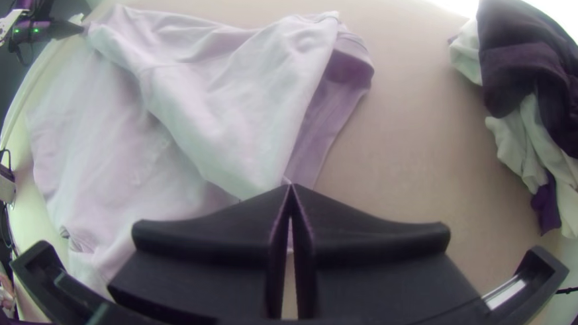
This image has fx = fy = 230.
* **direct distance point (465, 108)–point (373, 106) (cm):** 11.3
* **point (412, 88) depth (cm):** 20.1
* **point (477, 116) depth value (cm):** 18.4
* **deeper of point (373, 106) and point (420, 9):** point (420, 9)
